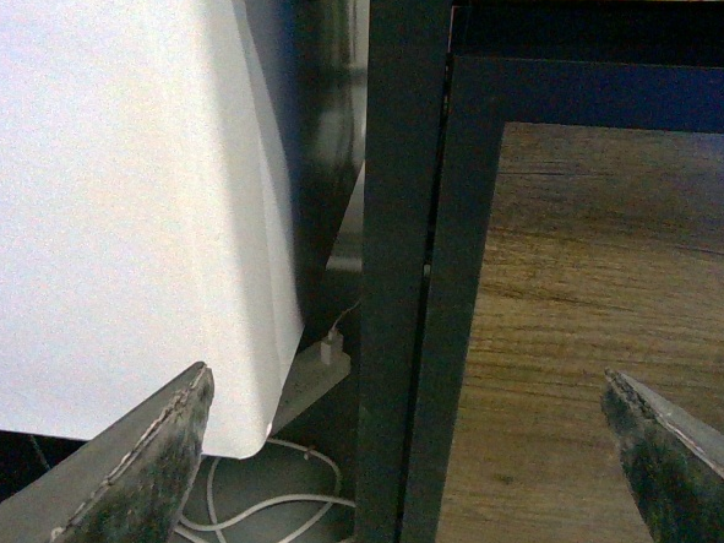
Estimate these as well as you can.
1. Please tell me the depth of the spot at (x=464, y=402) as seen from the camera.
35.9 centimetres.
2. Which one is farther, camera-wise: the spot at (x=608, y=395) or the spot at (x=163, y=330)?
The spot at (x=163, y=330).
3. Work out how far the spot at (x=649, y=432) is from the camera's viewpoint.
8.5 centimetres.
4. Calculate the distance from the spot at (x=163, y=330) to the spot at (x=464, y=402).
21.7 centimetres.
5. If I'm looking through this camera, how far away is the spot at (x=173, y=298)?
25.6 centimetres.
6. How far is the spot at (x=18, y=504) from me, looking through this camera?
6.2 centimetres.
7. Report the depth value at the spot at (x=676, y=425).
7.9 centimetres.
